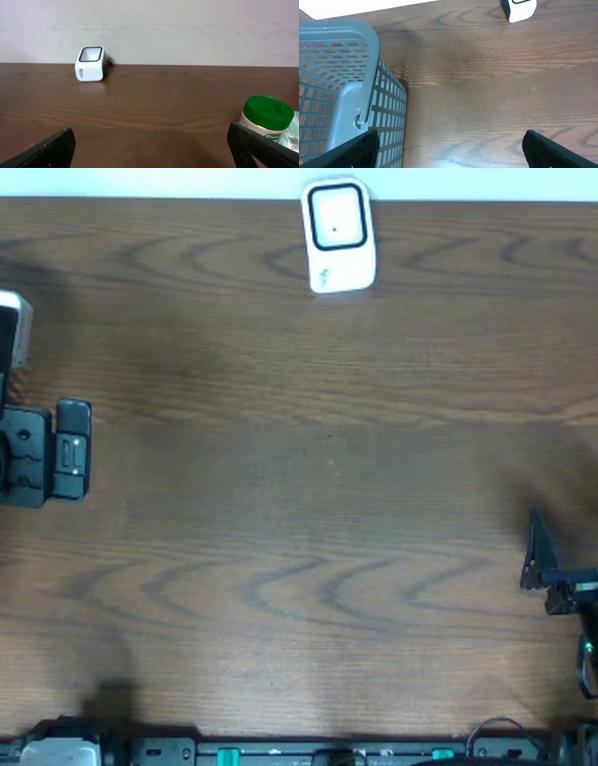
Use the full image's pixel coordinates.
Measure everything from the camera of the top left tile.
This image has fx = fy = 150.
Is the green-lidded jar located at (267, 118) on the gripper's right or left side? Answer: right
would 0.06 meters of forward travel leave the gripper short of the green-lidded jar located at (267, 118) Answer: yes
